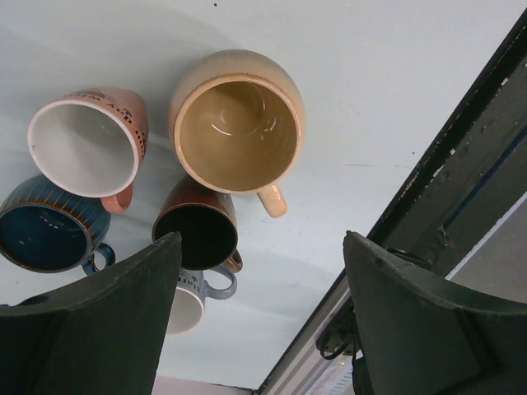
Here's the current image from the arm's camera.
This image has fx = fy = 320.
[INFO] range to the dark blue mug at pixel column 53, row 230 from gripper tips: 26.9 centimetres
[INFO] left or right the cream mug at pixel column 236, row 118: left
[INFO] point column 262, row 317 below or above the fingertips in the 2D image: below
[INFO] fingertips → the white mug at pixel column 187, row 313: 19.7 centimetres
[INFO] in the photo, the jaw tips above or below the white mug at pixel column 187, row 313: above
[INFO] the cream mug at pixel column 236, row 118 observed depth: 29.1 centimetres
